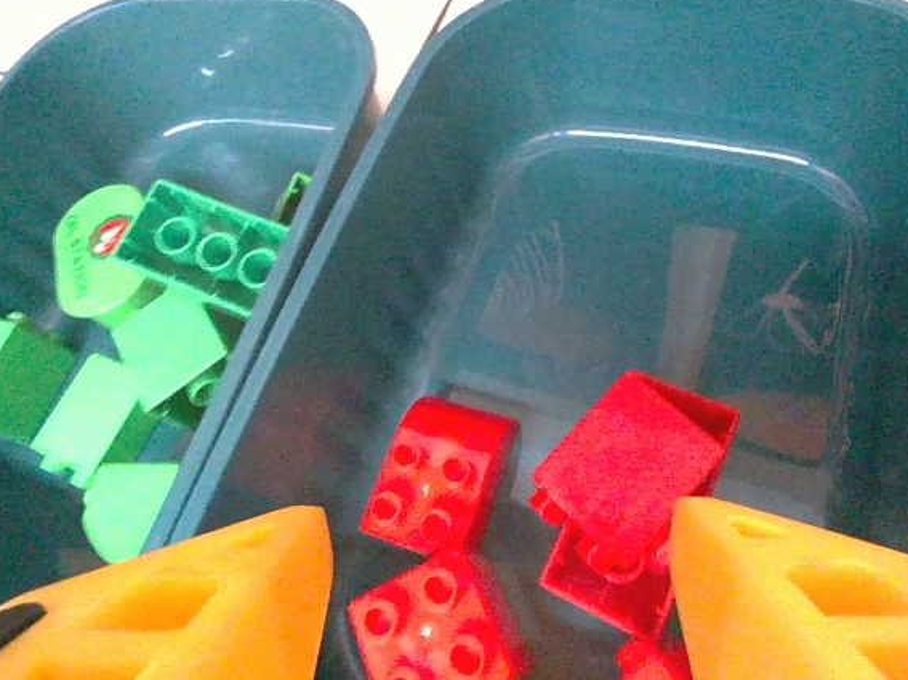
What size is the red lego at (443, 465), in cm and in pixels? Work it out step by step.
Real size ≈ 4.5 cm
Endpoints: (414, 551), (463, 407)
Apparent size = √((463 − 414)² + (551 − 407)²) = 152 px
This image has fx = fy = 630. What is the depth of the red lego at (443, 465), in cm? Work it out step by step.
Distance = focal length × real size / apparent size = 630 × 4.5 / 152 = 18.7 cm
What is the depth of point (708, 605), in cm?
7.8
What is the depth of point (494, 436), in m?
0.19
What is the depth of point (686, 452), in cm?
15.6
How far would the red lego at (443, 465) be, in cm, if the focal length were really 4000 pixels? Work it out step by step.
Distance = focal length × real size / apparent size = 4000 × 4.5 / 152 = 118.4 cm
